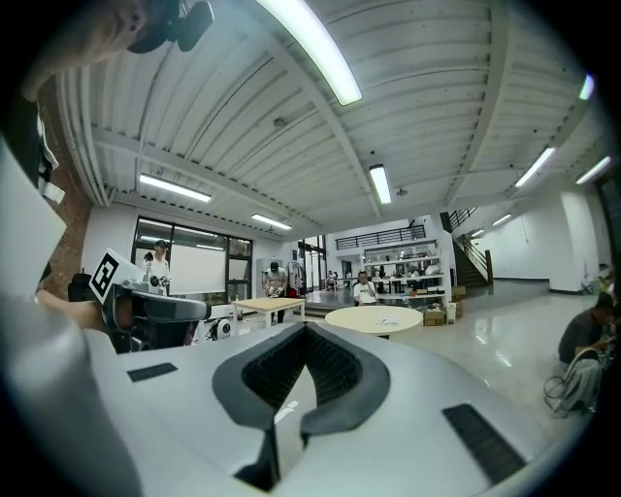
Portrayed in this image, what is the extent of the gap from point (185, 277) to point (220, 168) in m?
3.11

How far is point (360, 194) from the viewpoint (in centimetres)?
290.9

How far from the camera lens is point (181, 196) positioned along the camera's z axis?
7.881 feet

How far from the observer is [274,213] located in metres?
3.68

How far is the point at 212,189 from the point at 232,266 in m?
2.61

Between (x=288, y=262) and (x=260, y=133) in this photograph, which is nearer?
(x=260, y=133)

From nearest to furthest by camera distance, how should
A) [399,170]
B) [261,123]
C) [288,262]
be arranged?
[261,123] < [399,170] < [288,262]

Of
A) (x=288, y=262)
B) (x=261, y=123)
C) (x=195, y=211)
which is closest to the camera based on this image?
(x=261, y=123)

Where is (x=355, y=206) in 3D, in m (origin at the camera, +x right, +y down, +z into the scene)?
(1.176, -1.115, 3.447)

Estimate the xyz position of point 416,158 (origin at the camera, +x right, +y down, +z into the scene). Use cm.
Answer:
(168.5, -143.7, 173.7)

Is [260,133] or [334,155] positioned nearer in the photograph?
[260,133]

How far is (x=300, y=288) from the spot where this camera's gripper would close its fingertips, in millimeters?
6168

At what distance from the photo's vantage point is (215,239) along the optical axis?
13.010ft

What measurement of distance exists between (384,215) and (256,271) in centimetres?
428.0

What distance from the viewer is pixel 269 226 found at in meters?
4.65

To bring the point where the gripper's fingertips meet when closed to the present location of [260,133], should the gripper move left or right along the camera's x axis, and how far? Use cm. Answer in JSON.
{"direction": "left", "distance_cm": 56.0}

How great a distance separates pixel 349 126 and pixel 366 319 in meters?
2.11

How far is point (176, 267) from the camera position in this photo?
308.4cm

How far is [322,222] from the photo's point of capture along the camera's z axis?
4.56 m

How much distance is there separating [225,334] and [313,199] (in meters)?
3.22

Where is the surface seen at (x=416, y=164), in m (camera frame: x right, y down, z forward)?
(1.774, -1.418, 1.859)

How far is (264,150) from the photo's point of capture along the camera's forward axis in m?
1.70

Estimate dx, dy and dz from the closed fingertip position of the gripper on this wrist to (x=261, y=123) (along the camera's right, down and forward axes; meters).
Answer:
(-0.515, -1.478, 1.180)

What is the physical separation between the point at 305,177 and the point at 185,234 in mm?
3538

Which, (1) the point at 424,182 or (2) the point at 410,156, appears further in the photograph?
(1) the point at 424,182

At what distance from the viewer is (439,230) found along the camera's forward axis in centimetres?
284.5

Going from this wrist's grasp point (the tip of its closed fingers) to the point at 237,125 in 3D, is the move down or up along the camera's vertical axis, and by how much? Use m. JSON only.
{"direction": "up", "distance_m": 1.472}
